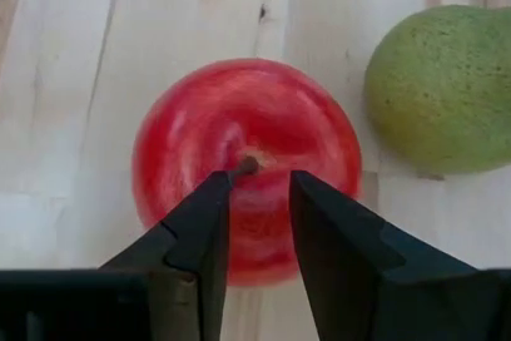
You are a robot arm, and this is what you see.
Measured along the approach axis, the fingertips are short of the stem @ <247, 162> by 2.0 cm.
